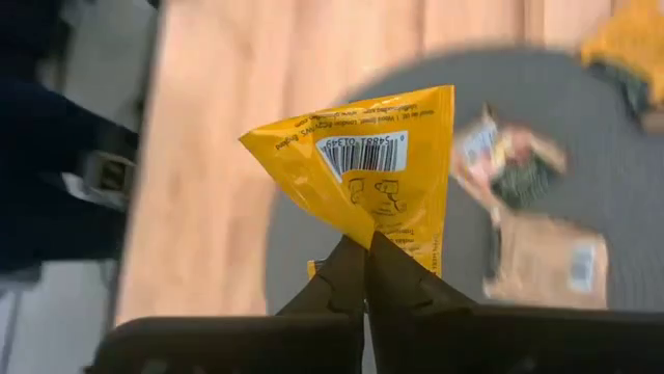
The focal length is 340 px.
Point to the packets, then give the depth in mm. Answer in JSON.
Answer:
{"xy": [509, 156], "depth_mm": 252}

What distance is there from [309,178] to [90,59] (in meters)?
2.297

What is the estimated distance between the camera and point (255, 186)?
34.6 cm

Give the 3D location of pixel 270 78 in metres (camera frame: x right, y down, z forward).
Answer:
(-0.062, -0.117, 0.356)

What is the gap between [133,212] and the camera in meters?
0.409

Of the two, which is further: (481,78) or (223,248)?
(223,248)

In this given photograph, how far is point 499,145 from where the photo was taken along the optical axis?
0.256 metres

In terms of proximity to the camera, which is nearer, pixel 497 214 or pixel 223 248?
pixel 497 214

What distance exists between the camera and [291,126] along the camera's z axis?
3.38 inches

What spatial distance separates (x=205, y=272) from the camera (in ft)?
1.167

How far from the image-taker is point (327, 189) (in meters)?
0.091

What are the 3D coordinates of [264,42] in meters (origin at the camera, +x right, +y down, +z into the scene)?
(-0.071, -0.160, 0.366)

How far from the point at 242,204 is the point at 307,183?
0.894 ft

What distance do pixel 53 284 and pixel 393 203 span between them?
1.841 m

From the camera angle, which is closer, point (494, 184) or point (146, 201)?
point (494, 184)

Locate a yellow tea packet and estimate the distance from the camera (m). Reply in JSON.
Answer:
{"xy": [369, 165], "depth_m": 0.097}

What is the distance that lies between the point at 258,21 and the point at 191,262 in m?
0.276

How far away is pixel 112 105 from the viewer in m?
1.709

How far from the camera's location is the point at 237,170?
0.357m
